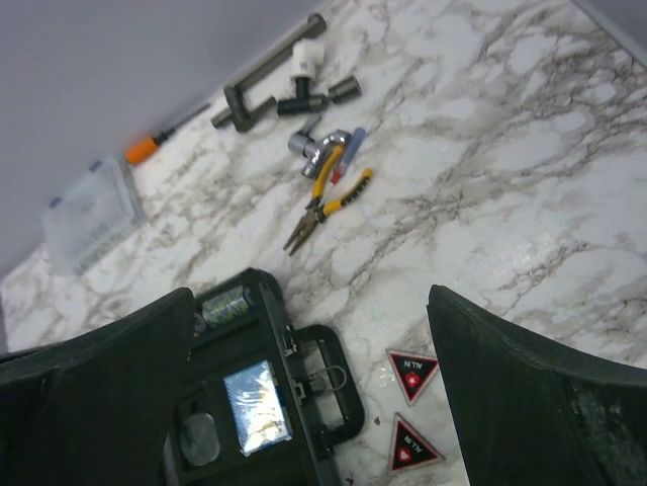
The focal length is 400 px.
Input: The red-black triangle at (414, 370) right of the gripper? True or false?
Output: true
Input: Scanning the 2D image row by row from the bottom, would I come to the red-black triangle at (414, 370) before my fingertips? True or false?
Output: True.
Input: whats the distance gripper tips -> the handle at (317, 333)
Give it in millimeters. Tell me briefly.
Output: Something like 359 millimetres.
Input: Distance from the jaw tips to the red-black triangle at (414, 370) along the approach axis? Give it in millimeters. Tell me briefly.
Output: About 105 millimetres.
